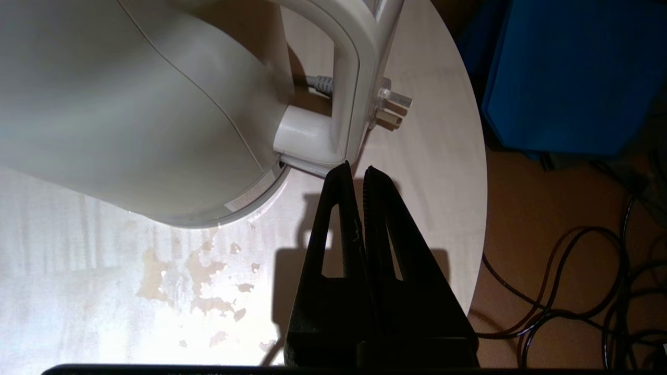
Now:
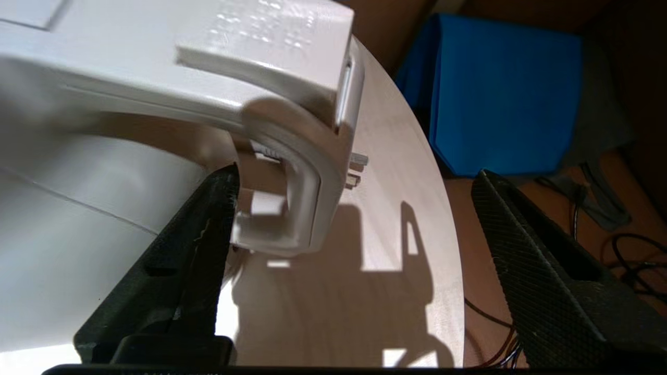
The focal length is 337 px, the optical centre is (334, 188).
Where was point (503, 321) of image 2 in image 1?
[526, 296]
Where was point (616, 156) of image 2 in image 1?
out of view
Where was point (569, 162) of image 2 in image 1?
[635, 149]
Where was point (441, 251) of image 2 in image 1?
[469, 200]
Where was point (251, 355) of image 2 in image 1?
[284, 261]
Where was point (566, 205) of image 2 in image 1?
[621, 194]
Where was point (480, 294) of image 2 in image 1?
[508, 267]
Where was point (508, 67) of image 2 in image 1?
[584, 36]
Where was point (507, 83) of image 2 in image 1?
[579, 54]
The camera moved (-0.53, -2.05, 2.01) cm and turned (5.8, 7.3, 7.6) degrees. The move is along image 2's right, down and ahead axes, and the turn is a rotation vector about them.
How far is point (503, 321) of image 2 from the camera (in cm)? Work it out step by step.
Match in image 1: (526, 296)
Lens distortion: small
Without the rotation = (526, 296) rotated by (-5.8, -7.3, -7.6) degrees = (492, 303)
Disparity in y = 303 - 321 = -18 px
Pixels from centre = 303 - 188 = 115 px
Depth = (focal length · move down - pixels from centre · move ahead) / disparity = (337 · (-2.05) - 115 · 2.01) / (-18) = (-690.85 - 231.15) / (-18) = -922 / (-18) = 51.2 cm
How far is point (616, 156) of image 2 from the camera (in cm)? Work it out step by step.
Match in image 1: out of view, so can't triangulate
Estimated depth ≈ 62.7 cm
